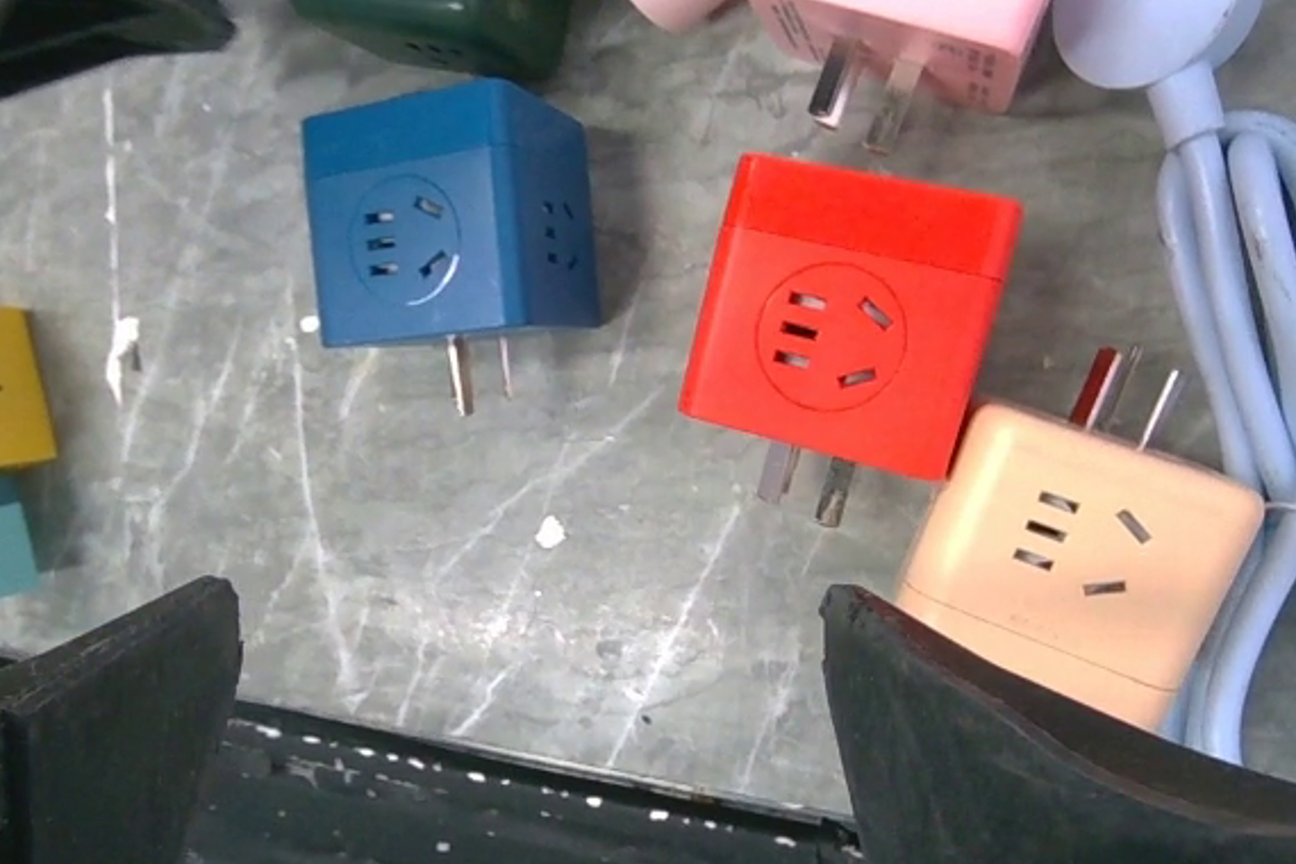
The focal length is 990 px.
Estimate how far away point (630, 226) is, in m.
0.281
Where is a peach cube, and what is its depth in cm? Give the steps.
Pixel: (1085, 562)
Edges: (938, 494), (1214, 617)
Apparent size = sqrt((1214 - 938)^2 + (617 - 494)^2) = 302 px
Physical size: about 5.9 cm
Distance from the camera = focal length * physical size / apparent size = 990 * 5.9 / 302 = 19.3 cm
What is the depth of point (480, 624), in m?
0.316
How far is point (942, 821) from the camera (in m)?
0.099
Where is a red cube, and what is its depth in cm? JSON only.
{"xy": [842, 321], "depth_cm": 20.6}
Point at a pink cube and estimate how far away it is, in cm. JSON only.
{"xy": [899, 3], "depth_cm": 19.4}
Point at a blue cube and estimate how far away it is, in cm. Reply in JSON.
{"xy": [449, 212], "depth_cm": 23.6}
